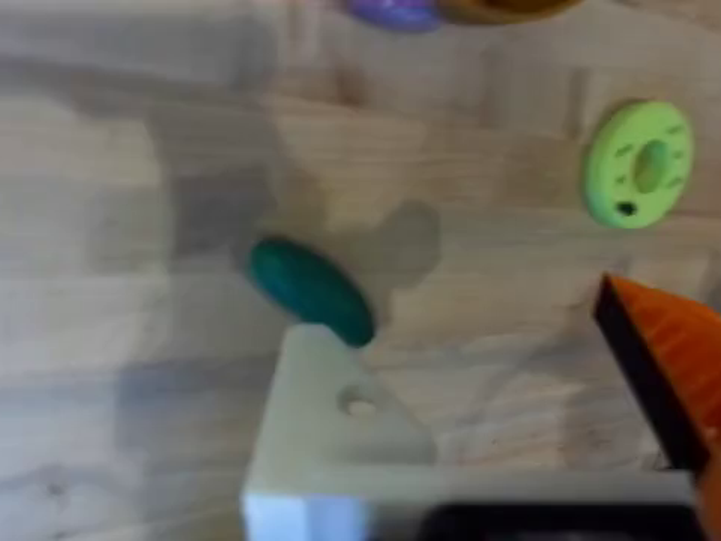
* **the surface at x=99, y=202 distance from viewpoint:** 10.3 inches
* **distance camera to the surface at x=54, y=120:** 9.7 inches
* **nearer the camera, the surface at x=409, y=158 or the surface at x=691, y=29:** the surface at x=409, y=158
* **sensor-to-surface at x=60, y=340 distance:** 10.6 inches
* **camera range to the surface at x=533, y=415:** 16.7 inches
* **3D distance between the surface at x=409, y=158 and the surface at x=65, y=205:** 7.1 inches
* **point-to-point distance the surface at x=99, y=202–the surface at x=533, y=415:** 13.4 inches
